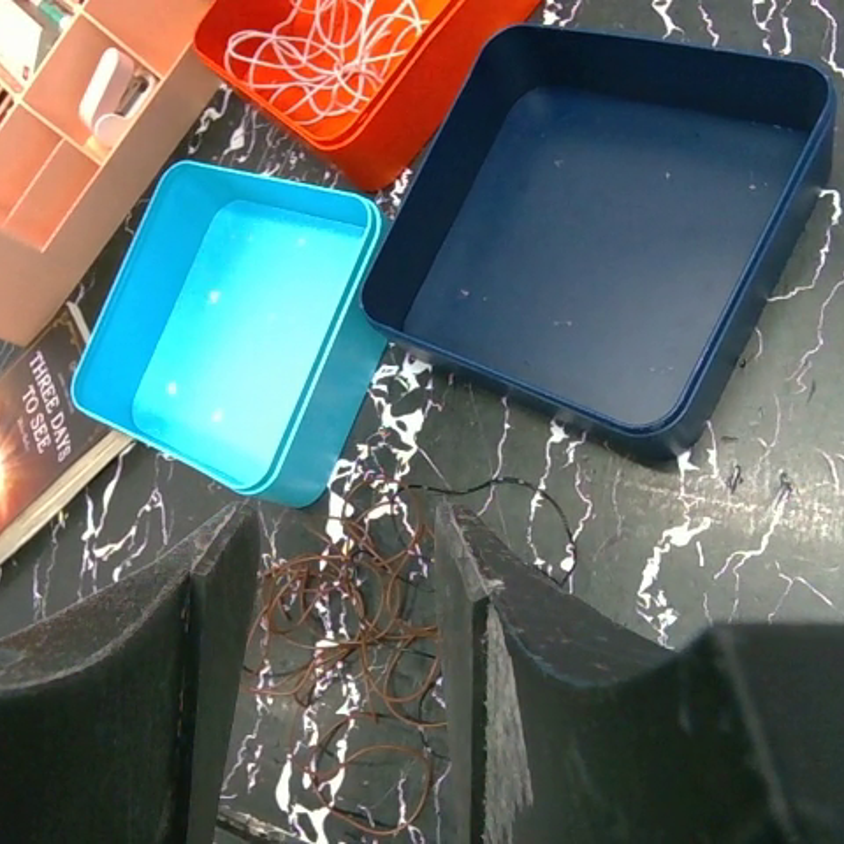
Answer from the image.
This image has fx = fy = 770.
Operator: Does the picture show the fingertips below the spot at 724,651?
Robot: No.
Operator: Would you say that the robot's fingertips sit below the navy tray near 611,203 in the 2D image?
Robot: Yes.
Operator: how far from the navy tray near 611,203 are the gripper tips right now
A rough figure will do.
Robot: The gap is 34 cm.
